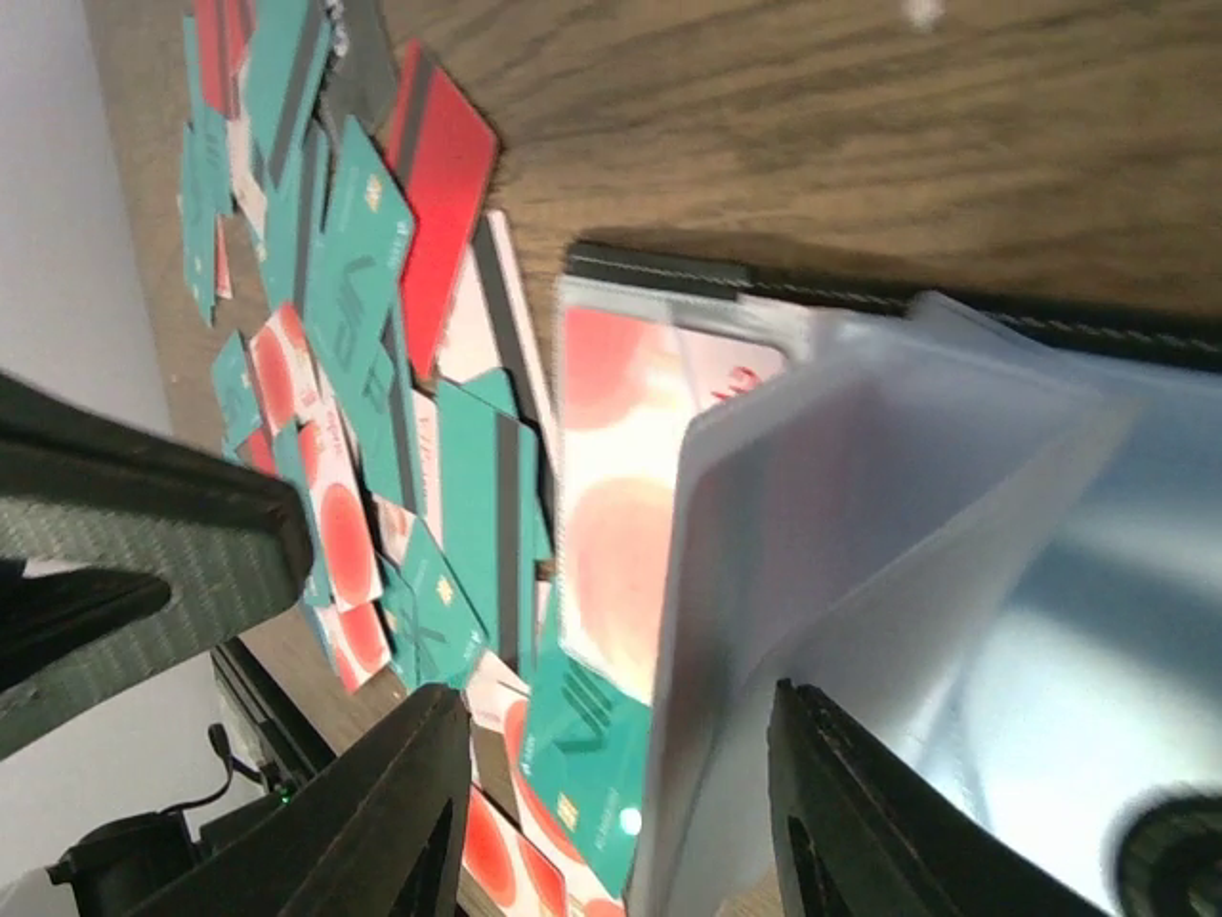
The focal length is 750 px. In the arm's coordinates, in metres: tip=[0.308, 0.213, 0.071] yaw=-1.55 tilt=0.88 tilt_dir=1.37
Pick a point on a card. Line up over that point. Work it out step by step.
Card: at (443, 148)
Where the gripper would land: (869, 597)
Gap right in the image ≈ -0.137 m
Gap up in the image ≈ 0.087 m
Image right, in the arm's axes = (cos(yaw), sin(yaw)) = (cos(-1.55), sin(-1.55)) = (0.021, -1.000)
Image up, in the arm's axes = (-sin(yaw), cos(yaw)) = (1.000, 0.021)
Move = gap right × image right + gap up × image up = -0.137 × (0.021, -1.000) + 0.087 × (1.000, 0.021) = (0.084, 0.139) m
New position = tip + move = (0.308, 0.213) + (0.084, 0.139) = (0.392, 0.352) m
Distance to move = √(0.084² + 0.139²) = 0.162 m
Lined up before moving (within 0.02 m)? 0.162 ≥ 0.02, so no
